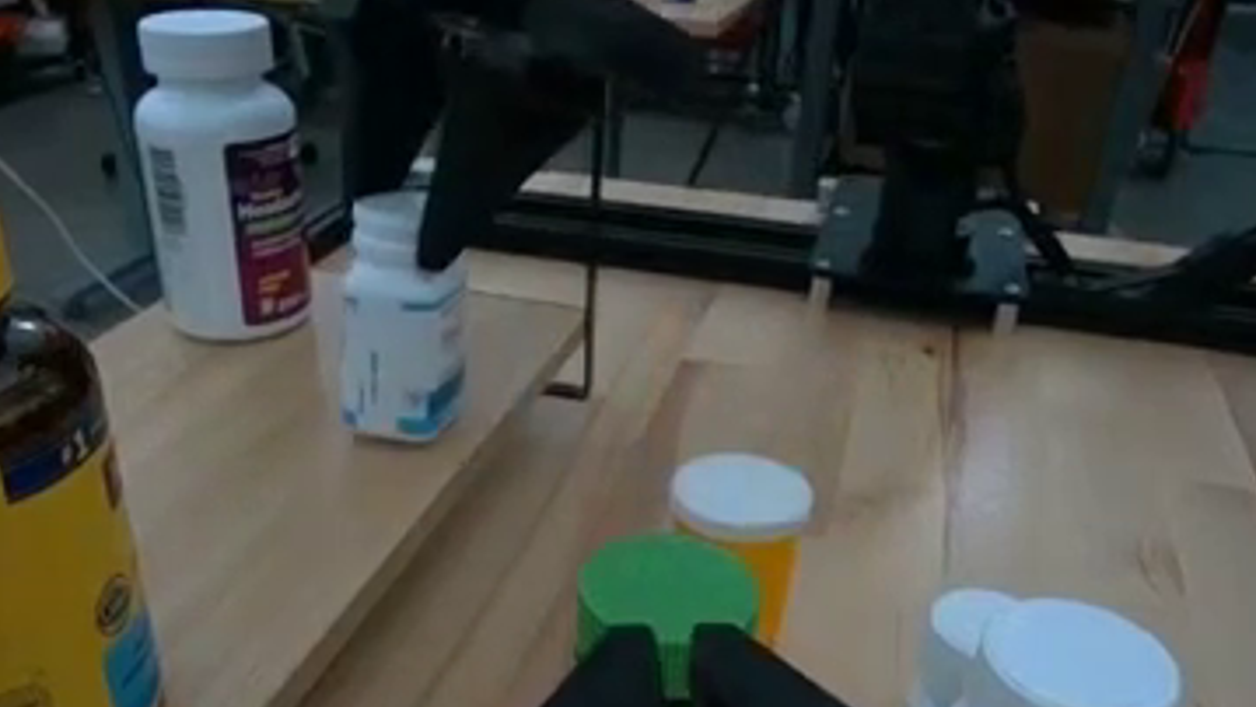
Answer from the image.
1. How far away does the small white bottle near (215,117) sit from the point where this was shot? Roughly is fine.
18 inches.
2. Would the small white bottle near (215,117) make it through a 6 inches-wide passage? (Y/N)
Y.
